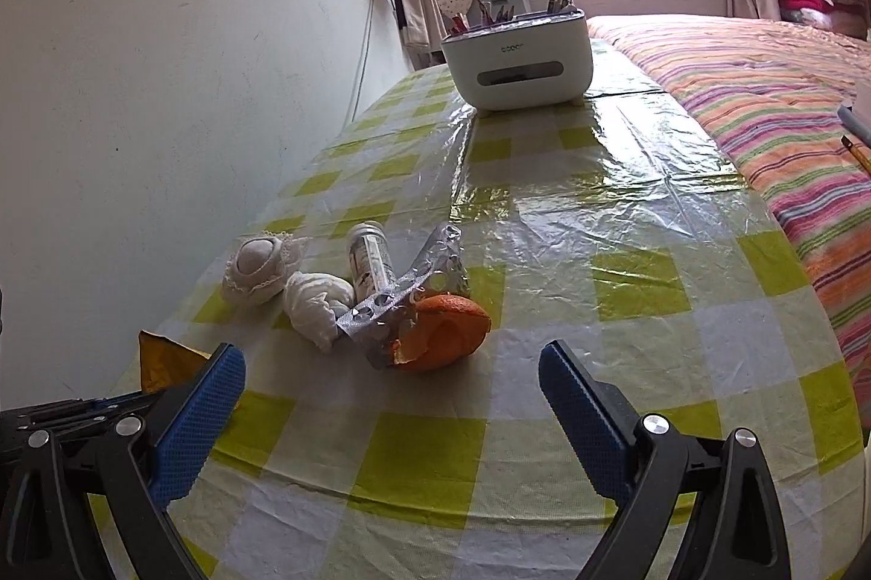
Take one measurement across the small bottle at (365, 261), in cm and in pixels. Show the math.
Actual span ~ 2.9 cm
Edge pixels: (349, 265), (390, 257)
Apparent span = sqrt((390 - 349)**2 + (265 - 257)**2) = 42 px
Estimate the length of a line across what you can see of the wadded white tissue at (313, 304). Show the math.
Actual span ~ 4.3 cm
Edge pixels: (300, 334), (329, 273)
Apparent span = sqrt((329 - 300)**2 + (334 - 273)**2) = 68 px
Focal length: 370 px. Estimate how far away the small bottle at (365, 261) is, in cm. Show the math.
Depth = focal length * actual span / apparent span = 370 * 2.9 / 42 = 25.5 cm
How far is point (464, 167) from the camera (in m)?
0.38
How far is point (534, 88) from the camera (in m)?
0.42
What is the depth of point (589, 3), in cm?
182.4
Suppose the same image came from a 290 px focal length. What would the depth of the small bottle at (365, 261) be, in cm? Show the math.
Depth = focal length * actual span / apparent span = 290 * 2.9 / 42 = 20.0 cm
